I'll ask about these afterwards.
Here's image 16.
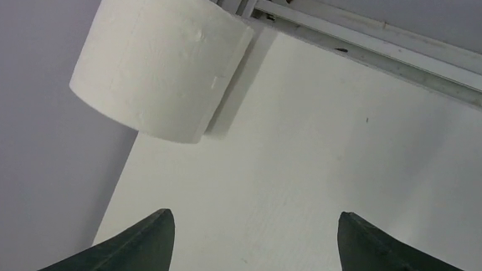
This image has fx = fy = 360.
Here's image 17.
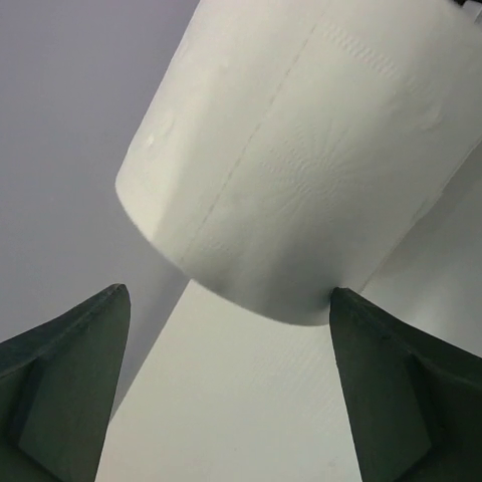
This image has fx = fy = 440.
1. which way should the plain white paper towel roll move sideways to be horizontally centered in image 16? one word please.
right
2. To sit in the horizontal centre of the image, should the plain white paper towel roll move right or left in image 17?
left
